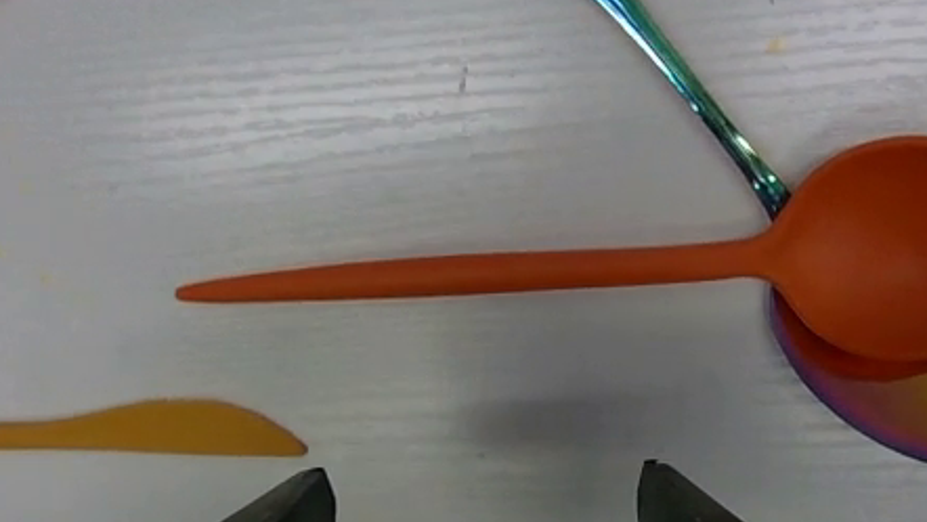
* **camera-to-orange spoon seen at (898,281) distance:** 6.1 inches
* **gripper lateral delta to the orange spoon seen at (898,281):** 3.1 inches to the right
